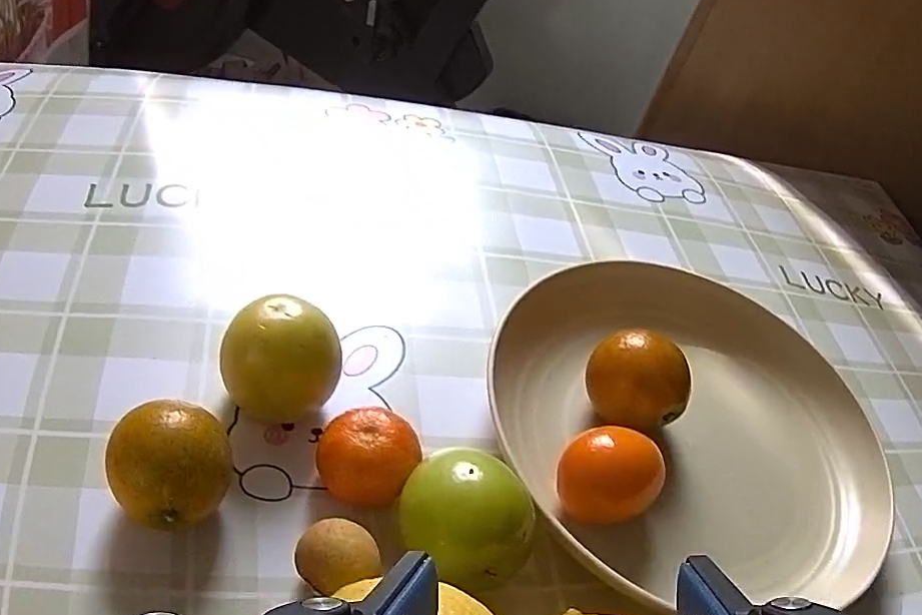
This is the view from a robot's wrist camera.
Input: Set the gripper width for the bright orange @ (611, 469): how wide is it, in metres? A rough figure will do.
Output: 0.04 meters.
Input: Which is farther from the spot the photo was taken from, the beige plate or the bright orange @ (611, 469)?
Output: The beige plate.
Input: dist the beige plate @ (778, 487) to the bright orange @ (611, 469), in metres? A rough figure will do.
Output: 0.10 meters.
